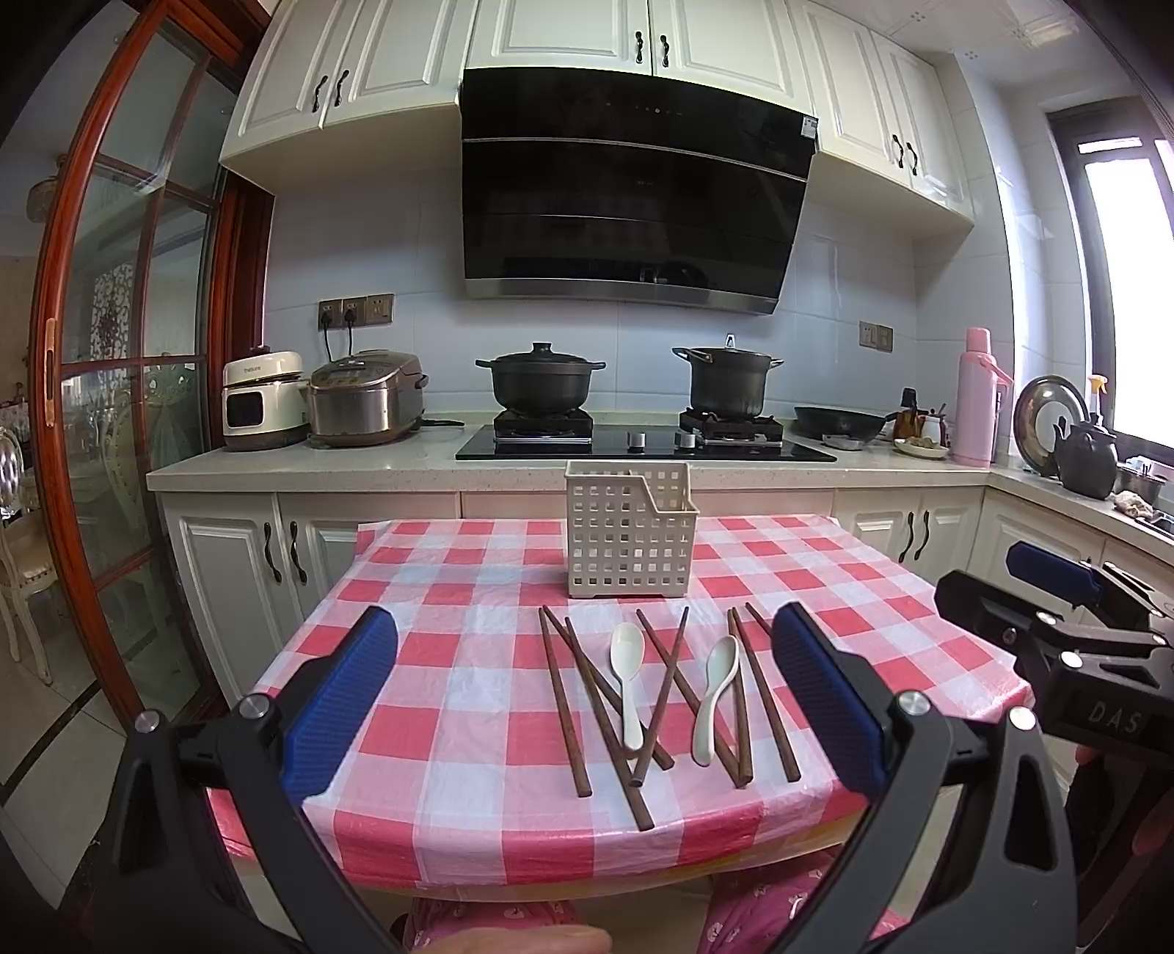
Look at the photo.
The estimated width of the cream perforated basket near (629, 514) is 141 millimetres.
The range from the camera to the rice cooker near (266, 415) is 890 millimetres.
In this photo, of the brown wooden chopstick near (556, 680) and the cream perforated basket near (629, 514), the more distant one is the cream perforated basket.
